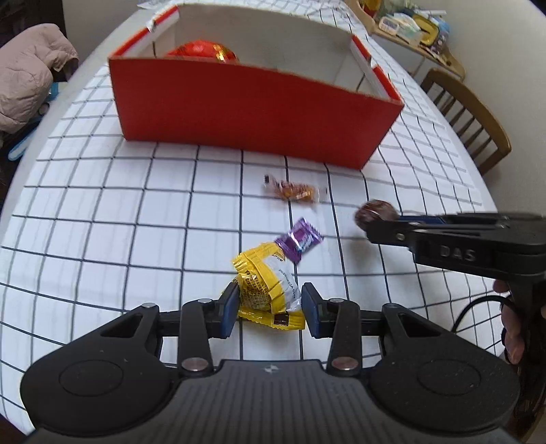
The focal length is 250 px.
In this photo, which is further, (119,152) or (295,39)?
(295,39)

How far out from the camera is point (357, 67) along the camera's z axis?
29.1cm

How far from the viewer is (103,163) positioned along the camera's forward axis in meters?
0.227

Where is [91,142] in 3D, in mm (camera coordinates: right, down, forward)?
(-211, -100, 236)

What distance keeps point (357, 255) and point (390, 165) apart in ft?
0.514

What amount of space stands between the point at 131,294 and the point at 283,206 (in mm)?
159

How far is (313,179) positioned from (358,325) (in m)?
0.210

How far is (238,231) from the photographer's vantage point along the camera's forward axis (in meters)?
0.225

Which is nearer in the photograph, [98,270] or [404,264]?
[98,270]

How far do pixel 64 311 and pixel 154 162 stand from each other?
0.171m

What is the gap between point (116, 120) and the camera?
0.848ft

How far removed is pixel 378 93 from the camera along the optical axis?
0.787ft

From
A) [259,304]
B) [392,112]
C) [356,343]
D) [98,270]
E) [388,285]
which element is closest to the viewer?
[356,343]

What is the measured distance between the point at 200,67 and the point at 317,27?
9.88 inches

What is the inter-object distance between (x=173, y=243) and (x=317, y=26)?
1.202 feet

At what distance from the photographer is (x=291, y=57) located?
348 mm

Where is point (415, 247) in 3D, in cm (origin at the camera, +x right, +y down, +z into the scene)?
(8.3, 1.1, 12.9)

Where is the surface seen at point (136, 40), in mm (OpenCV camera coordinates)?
(-138, -193, 184)

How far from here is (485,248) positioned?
89 mm

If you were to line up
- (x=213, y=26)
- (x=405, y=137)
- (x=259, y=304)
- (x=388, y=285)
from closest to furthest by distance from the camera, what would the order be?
(x=259, y=304) < (x=388, y=285) < (x=213, y=26) < (x=405, y=137)

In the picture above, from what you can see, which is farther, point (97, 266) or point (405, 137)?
point (405, 137)

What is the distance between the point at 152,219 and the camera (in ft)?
0.695

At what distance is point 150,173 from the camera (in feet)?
0.765
